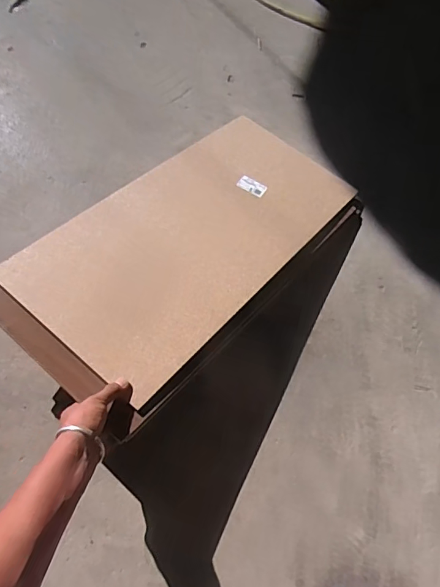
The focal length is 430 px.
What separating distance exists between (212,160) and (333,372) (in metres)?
0.520

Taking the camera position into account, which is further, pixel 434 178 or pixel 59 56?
pixel 59 56

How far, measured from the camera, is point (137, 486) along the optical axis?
0.710 m

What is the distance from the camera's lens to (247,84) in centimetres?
114.6

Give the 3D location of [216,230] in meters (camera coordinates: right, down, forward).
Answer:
(-0.006, -0.122, 0.851)

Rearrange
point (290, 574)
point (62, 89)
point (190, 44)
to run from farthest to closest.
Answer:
point (190, 44)
point (62, 89)
point (290, 574)

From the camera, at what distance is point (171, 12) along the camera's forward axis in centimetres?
125.7

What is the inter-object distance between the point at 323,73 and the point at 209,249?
669mm

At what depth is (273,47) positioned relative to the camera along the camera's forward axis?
47.54 inches

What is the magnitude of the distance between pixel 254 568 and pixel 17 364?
0.537 metres

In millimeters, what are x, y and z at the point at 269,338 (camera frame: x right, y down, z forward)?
(91, 83, 800)

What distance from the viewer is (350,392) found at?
2.649 ft

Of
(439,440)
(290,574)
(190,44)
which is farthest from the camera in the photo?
(190,44)

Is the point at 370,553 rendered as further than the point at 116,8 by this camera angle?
No

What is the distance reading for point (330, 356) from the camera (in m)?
0.834

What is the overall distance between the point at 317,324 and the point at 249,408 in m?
0.229

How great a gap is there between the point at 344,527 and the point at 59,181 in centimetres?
90.0

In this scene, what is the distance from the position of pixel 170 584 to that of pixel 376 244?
30.05 inches

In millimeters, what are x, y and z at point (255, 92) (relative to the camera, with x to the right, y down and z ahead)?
(91, -519, 1140)

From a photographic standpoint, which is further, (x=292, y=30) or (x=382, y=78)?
(x=292, y=30)

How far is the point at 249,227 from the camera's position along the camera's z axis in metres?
0.867

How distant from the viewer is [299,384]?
81.0cm

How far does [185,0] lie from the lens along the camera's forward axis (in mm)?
1281
